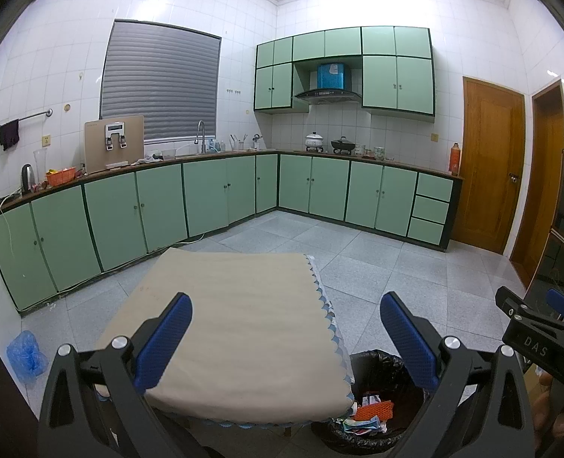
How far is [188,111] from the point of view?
217.5 centimetres

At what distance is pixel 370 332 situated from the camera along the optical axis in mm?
1095

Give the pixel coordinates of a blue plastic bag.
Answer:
(25, 353)

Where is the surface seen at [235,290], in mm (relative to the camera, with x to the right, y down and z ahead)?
(-132, 174, 624)

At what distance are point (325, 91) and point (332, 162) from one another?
0.859 metres

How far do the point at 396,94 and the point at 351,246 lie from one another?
5.465 ft

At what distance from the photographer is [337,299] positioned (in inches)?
54.40

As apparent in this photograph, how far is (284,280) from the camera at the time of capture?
0.678m

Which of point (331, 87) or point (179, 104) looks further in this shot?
point (331, 87)

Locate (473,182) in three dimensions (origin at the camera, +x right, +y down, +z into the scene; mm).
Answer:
(2256, -563, 1976)

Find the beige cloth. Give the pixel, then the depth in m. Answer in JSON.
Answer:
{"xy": [233, 323], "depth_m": 0.500}

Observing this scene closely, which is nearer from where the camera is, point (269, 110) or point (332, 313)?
point (332, 313)

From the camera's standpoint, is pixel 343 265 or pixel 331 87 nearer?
pixel 343 265

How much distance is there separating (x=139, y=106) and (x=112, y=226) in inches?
48.19

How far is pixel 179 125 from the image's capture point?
7.019 ft

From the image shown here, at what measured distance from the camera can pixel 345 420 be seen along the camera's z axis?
537mm

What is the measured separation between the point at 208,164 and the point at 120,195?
2.851ft

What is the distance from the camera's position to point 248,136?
3028 millimetres

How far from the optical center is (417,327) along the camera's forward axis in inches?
3.31
